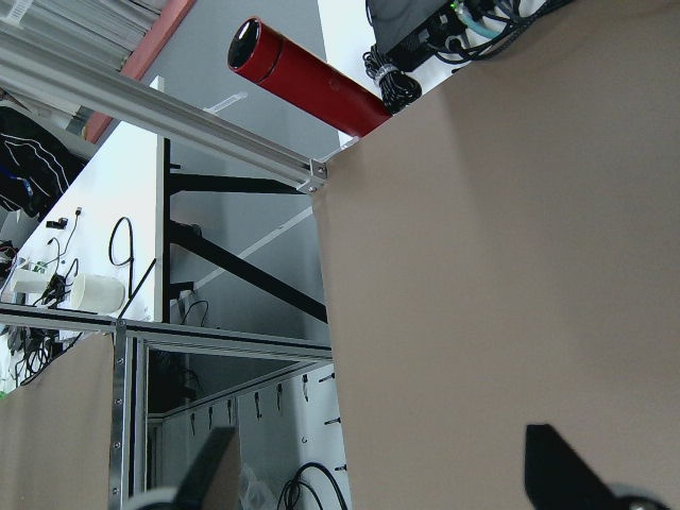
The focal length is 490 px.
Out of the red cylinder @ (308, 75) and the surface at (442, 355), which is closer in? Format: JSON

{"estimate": "surface at (442, 355)"}

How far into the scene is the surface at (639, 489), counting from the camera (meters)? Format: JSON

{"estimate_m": 0.358}

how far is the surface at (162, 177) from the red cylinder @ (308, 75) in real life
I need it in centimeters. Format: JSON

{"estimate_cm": 65.0}

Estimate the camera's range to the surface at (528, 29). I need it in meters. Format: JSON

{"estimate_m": 0.508}

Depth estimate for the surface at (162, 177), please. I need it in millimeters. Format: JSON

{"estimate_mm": 1141}

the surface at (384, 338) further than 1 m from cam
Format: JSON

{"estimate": false}

